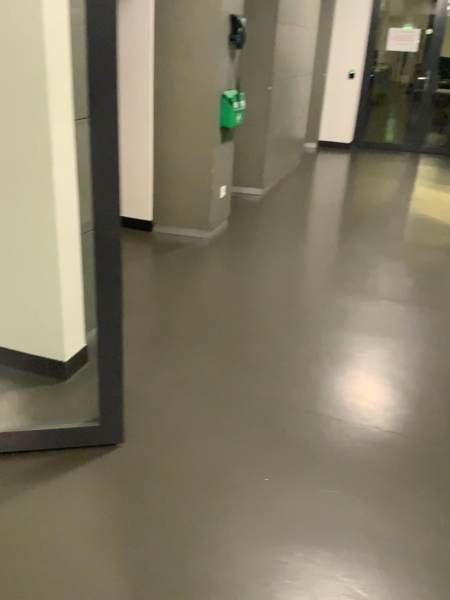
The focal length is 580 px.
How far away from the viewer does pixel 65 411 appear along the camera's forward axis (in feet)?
7.84

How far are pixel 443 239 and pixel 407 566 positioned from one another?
345cm

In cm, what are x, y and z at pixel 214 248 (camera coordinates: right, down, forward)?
(-8, -39, 437)

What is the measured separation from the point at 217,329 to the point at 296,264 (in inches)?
47.2

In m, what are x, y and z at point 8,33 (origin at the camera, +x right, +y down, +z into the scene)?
(-0.78, -0.96, 2.05)

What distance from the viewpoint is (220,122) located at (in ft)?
14.4

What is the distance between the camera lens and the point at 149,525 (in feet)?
6.10

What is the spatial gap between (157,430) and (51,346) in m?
0.67

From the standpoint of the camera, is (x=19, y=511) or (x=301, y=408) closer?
(x=19, y=511)

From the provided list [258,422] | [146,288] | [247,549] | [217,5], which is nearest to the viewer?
[247,549]

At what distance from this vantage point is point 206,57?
13.1 feet

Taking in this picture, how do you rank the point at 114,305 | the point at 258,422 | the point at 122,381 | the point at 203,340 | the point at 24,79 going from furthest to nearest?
the point at 203,340
the point at 122,381
the point at 258,422
the point at 24,79
the point at 114,305

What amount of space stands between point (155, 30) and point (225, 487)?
3.25 metres

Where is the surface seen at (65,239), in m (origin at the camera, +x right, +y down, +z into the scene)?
(-0.69, -0.26, 2.46)

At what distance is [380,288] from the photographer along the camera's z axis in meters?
3.78

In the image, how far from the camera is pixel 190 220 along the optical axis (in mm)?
4507

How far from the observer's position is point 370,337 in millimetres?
3146

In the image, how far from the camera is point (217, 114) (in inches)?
168

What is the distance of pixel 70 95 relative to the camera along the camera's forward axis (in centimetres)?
223

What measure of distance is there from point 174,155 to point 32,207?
2187 mm

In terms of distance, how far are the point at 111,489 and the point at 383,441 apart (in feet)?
3.55

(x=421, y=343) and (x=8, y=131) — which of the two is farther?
(x=421, y=343)

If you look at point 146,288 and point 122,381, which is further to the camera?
point 146,288
